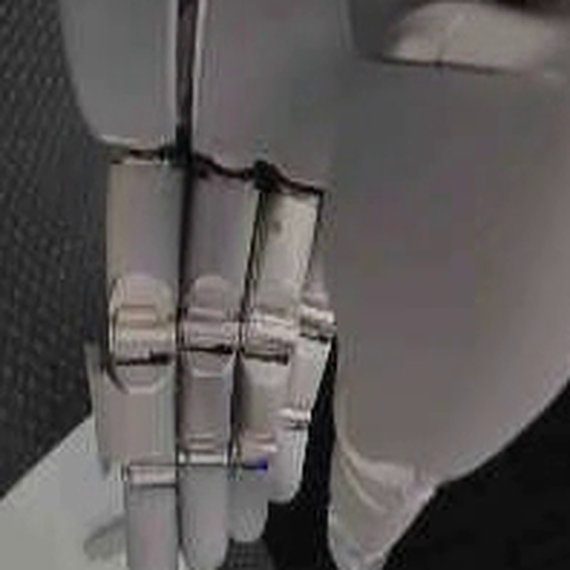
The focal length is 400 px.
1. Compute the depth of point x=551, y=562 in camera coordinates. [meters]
0.782 m.
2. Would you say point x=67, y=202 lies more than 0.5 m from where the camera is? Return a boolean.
False
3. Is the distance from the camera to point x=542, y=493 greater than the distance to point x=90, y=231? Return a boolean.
True
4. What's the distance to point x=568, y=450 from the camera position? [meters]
0.717 m.
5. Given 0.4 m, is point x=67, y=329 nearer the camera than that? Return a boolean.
True
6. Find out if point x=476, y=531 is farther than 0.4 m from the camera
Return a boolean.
True
